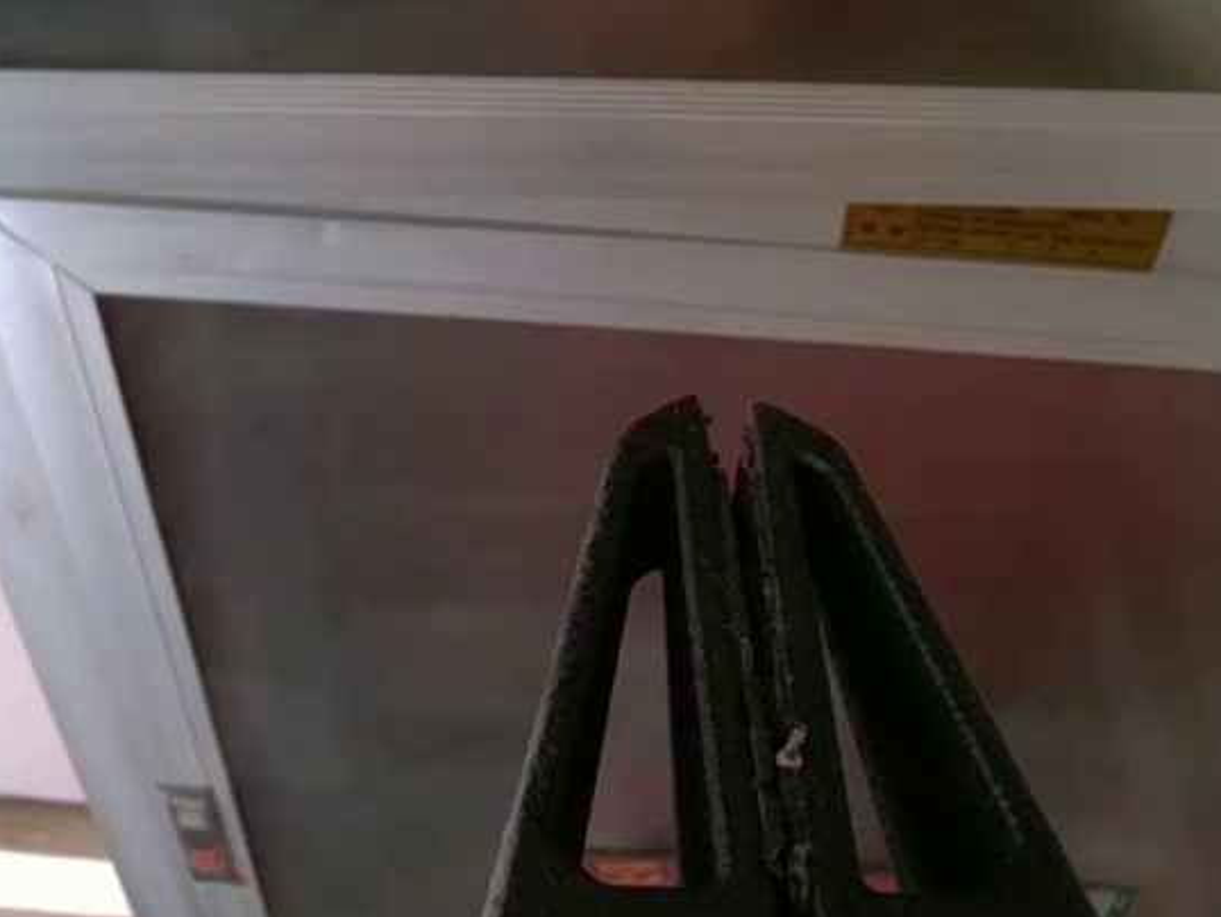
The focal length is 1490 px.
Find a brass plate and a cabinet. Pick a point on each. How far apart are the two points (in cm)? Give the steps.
Brass plate: pixel (1006, 232), depth ~ 40.9 cm
Cabinet: pixel (961, 155), depth ~ 39.4 cm
Gap in the image plane ~ 2.4 cm
Depth gap = 40.9 - 39.4 = 1.5 cm
Distance = sqrt(gap in the image plane**2 + depth gap**2) = sqrt(2.4**2 + 1.5**2) = 2.8 cm
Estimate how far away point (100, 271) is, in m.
0.457
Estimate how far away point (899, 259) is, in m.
0.420
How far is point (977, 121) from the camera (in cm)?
38.7
